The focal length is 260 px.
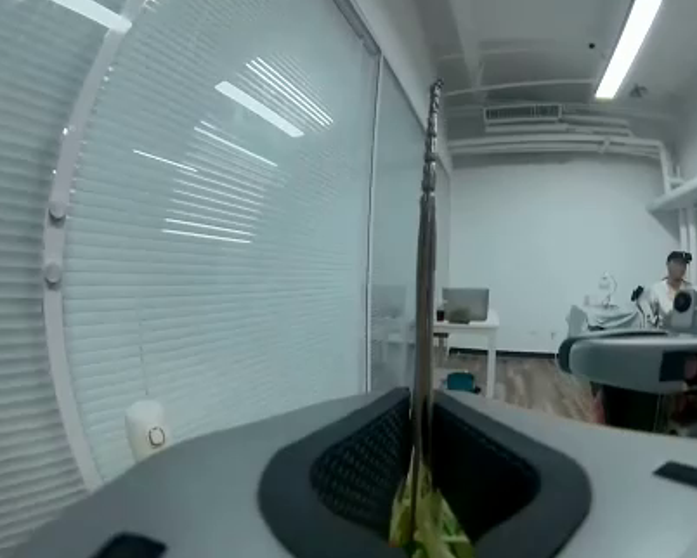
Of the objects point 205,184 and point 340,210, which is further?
point 340,210

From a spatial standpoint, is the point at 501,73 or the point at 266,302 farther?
the point at 501,73

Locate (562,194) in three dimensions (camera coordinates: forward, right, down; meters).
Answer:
(2.550, 2.734, -1.113)

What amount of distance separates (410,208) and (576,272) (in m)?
2.572

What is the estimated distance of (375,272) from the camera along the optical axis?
1.312 meters

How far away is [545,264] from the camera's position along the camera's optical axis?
269.1 centimetres

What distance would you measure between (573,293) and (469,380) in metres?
2.113

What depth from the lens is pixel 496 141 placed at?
2.592 metres

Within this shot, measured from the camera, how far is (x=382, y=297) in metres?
1.391

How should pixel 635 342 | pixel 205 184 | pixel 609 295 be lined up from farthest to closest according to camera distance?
pixel 609 295
pixel 205 184
pixel 635 342

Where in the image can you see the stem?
[427, 262]

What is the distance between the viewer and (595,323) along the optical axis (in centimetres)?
199.6

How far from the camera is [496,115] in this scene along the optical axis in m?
2.385

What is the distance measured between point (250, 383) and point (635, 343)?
0.801 metres

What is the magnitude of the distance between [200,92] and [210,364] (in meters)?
0.629

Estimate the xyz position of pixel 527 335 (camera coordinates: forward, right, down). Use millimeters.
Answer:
(2810, 2271, 773)

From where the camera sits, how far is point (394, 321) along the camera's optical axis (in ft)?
5.097

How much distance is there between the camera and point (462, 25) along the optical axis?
5.297 feet
